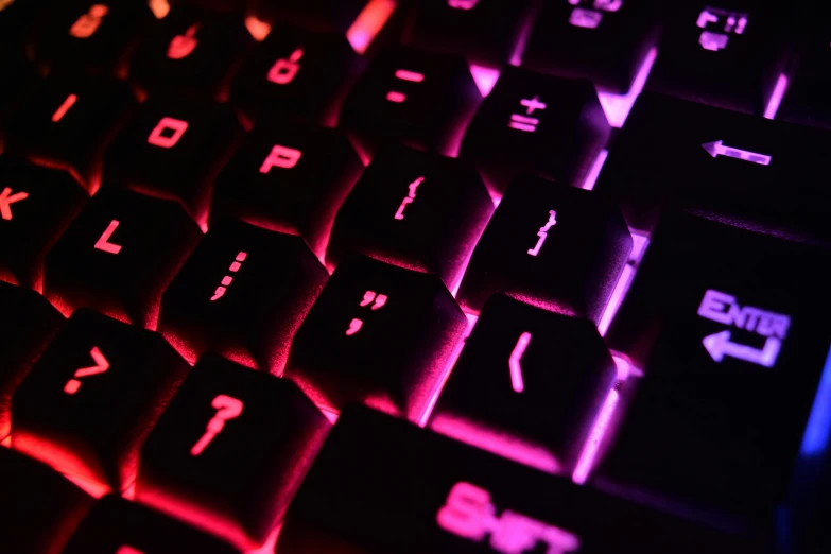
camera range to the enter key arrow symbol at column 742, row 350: 0.12 metres
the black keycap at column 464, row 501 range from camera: 0.12 metres
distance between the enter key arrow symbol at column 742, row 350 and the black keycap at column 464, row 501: 0.03 metres
